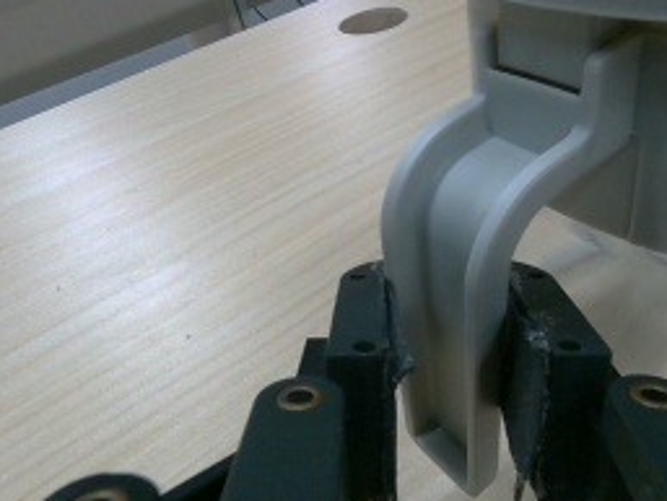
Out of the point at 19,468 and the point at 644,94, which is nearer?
the point at 644,94

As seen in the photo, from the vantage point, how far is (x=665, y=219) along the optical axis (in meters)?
0.07

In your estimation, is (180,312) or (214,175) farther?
(214,175)

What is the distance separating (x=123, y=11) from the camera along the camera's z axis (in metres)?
1.40

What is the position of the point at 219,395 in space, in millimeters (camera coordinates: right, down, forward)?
(-35, 45, 177)

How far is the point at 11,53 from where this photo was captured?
134.5 centimetres

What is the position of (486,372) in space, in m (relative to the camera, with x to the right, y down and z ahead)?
(0.024, 0.019, 0.086)

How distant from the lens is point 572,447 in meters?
0.07

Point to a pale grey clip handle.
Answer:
[458,268]

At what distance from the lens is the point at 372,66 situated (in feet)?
1.13

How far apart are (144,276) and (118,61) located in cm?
137.2

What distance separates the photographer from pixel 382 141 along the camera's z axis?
0.27 m

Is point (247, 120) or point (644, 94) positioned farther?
point (247, 120)

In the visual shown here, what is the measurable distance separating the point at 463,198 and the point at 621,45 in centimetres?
2.9

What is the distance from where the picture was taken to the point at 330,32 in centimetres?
40.4

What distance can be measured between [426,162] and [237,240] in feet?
0.54

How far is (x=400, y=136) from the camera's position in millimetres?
272

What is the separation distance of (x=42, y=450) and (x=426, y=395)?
134mm
